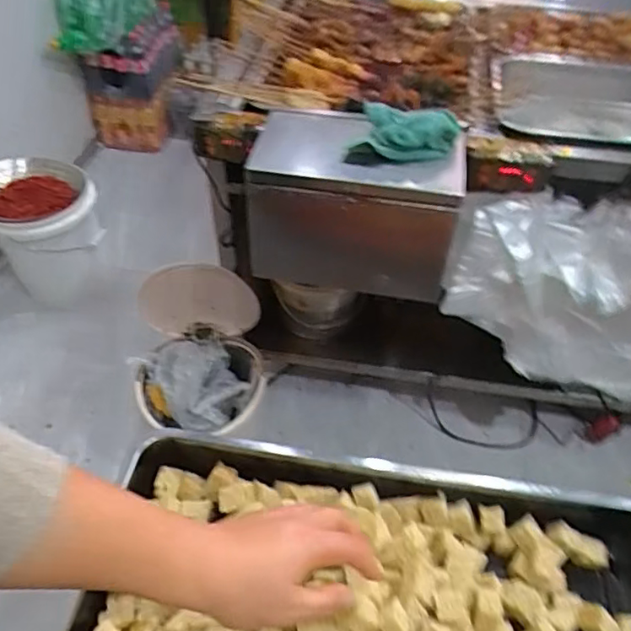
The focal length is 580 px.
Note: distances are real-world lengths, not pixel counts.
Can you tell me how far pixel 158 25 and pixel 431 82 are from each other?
1.520 meters

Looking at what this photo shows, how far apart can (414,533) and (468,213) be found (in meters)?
0.556

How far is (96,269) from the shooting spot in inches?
77.41

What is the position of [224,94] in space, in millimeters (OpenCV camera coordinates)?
(-158, -385, 1018)

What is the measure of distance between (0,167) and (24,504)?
64.03 inches

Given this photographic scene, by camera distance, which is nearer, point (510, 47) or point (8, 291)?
point (510, 47)

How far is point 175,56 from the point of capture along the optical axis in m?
2.218

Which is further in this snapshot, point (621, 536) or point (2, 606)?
point (2, 606)

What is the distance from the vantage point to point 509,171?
903mm

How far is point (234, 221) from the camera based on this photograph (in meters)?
1.168

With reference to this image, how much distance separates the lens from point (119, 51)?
211.9 cm

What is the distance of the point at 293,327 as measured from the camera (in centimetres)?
147.7

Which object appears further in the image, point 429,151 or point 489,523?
point 429,151

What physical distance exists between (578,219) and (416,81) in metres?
0.366

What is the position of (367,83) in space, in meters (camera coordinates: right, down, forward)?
(0.094, -0.418, 1.054)

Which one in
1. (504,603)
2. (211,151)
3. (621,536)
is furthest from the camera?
(211,151)

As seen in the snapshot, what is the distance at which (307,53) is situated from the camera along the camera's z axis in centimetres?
107.5

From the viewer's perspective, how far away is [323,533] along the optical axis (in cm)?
45.8

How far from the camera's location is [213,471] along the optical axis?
682 mm

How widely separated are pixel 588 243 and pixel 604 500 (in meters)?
0.503

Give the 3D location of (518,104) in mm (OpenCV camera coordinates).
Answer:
(359, -374, 1032)

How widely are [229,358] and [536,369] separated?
62.1 centimetres

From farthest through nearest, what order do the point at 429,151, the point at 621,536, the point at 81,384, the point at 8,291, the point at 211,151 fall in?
the point at 8,291
the point at 81,384
the point at 211,151
the point at 429,151
the point at 621,536
